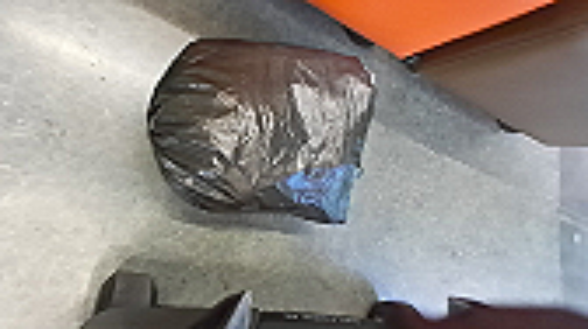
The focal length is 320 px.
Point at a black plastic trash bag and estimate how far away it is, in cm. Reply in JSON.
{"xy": [246, 113], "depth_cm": 43.2}
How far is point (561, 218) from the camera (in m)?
1.285
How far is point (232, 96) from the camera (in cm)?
43.0
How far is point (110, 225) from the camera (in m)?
0.532
